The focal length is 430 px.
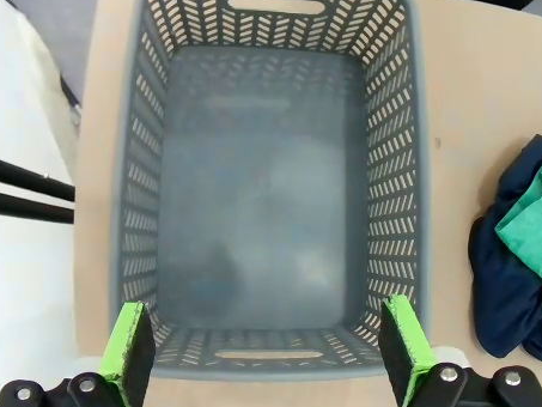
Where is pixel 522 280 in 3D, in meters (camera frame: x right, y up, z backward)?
(0.257, -0.082, -0.391)

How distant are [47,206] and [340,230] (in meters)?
0.360

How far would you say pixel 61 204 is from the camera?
0.607 m

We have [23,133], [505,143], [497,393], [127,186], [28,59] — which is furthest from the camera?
[28,59]

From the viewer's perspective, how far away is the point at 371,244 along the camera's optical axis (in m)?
0.407

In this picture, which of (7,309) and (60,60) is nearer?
(7,309)

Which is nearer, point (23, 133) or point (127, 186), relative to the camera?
point (127, 186)

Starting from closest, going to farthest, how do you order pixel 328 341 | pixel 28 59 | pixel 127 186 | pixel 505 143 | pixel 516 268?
pixel 127 186, pixel 328 341, pixel 516 268, pixel 505 143, pixel 28 59

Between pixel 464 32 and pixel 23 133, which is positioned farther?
pixel 23 133

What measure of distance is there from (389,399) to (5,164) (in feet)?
1.578

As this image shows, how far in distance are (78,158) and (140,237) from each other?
5.26 inches

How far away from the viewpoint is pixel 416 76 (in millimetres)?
313

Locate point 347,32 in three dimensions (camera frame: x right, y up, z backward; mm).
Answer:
(73, 165, -394)

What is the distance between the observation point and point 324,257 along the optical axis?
1.364 ft

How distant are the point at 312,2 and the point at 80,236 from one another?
1.035ft

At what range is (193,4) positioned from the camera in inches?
13.71

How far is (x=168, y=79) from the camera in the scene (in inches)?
16.30

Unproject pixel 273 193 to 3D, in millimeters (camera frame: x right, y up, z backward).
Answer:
(2, 10, -417)

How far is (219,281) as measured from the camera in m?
0.405

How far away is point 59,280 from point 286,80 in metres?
0.740

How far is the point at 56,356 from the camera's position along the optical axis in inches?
29.77

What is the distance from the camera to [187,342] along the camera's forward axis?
345mm

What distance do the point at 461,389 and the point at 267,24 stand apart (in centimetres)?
36.4
